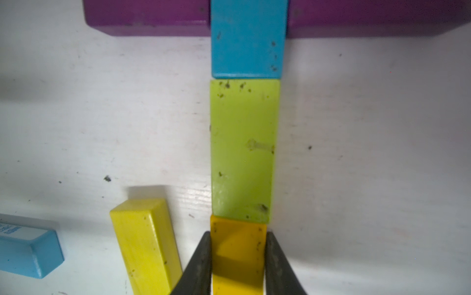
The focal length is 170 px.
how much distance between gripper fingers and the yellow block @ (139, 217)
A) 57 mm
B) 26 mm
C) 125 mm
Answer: A) 57 mm
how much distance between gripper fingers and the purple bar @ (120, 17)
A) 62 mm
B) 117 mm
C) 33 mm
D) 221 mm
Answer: B) 117 mm
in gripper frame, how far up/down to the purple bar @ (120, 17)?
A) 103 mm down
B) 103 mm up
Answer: B) 103 mm up
